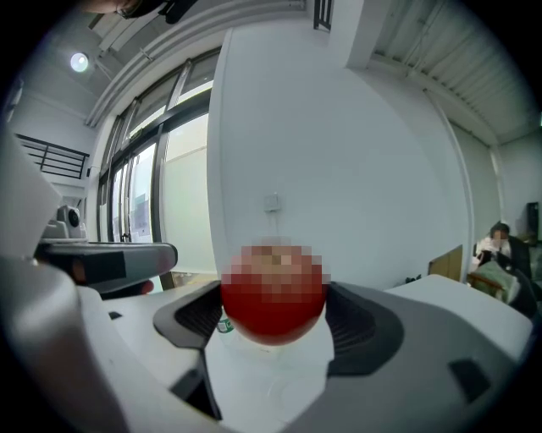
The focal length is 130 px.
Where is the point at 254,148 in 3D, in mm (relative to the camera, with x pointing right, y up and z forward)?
(-103, 395, 678)

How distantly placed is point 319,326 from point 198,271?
3.734 ft

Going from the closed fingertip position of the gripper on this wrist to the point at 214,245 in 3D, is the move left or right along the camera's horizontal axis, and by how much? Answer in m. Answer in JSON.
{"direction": "left", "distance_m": 0.320}

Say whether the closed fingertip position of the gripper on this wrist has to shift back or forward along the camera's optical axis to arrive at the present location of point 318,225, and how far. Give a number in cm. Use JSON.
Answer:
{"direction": "forward", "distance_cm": 51.9}

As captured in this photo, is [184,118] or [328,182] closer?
[328,182]

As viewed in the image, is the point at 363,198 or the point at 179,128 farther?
the point at 179,128

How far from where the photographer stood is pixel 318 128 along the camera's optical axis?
63.4 centimetres

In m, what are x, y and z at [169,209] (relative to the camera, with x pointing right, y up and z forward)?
(-1.086, 0.084, 1.142)

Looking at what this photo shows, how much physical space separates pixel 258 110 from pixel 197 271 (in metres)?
1.419

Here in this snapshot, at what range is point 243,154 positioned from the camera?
0.685 meters

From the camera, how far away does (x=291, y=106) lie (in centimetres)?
65.6

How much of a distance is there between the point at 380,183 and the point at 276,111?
29.74 inches

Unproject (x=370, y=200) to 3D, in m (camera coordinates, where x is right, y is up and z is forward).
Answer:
(0.528, 0.088, 0.590)

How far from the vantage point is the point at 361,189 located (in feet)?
1.964

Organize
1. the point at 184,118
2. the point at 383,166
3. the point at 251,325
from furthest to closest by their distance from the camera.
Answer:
the point at 184,118, the point at 383,166, the point at 251,325

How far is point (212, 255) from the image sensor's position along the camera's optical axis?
104.5cm

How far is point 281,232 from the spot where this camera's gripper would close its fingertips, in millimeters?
548

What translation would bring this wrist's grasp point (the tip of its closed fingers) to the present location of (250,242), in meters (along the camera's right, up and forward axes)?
(-0.112, -0.082, 0.565)

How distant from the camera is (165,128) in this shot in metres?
1.128

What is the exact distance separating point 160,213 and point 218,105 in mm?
1203

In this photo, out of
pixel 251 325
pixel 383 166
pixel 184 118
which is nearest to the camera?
pixel 251 325

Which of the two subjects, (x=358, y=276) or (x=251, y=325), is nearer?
(x=251, y=325)

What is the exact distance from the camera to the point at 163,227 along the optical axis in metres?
1.144

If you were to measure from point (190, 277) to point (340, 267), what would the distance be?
1341 mm

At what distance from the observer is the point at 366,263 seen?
57.9cm

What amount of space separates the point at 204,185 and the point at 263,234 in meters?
0.802

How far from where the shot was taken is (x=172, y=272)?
113.8 centimetres
